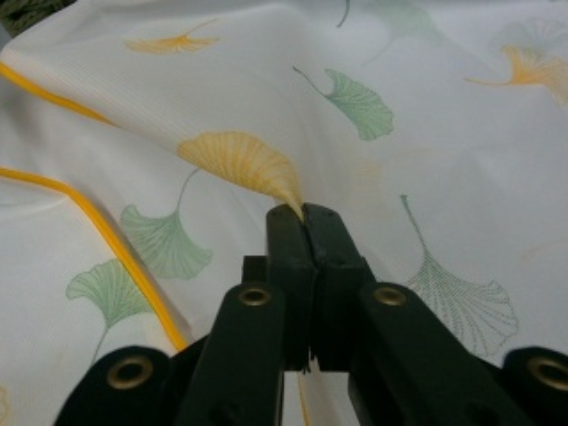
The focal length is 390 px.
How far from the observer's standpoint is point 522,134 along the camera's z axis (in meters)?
0.22

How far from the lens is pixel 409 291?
7.6 cm

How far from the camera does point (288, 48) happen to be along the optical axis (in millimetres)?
238

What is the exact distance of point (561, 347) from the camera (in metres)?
0.18

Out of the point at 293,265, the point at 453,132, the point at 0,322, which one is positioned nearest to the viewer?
the point at 293,265

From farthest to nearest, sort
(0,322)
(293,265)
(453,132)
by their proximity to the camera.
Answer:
(453,132) → (0,322) → (293,265)

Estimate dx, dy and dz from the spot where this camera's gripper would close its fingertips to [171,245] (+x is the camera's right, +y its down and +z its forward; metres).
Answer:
(-0.060, 0.010, 0.079)

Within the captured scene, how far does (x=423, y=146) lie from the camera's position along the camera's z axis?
218 millimetres

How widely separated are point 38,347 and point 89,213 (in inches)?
2.63

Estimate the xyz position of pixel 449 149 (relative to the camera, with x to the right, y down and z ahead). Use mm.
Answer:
(91, -35, 217)

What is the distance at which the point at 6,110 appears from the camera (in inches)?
8.73

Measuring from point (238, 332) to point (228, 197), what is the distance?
0.465 feet

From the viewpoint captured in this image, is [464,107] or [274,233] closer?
[274,233]

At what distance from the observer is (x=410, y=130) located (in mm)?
222

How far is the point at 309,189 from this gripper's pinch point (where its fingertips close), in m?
0.09

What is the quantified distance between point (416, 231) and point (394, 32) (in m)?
0.13

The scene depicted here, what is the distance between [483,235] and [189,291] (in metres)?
0.15

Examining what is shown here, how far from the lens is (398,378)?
58mm

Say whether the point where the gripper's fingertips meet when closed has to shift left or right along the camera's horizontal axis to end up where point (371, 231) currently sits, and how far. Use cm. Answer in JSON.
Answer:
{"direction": "right", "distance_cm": 4.1}

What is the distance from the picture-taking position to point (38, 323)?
17.7cm

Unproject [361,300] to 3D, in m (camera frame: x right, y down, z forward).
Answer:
(0.015, 0.017, 0.074)

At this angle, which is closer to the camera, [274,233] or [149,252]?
[274,233]

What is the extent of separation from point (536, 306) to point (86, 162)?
0.24 m

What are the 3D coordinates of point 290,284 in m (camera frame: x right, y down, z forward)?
(0.001, 0.015, 0.081)

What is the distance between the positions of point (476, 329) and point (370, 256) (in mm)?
58

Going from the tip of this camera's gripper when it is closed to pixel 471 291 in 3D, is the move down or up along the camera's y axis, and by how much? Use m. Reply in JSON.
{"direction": "down", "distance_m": 0.031}

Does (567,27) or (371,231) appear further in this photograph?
(567,27)
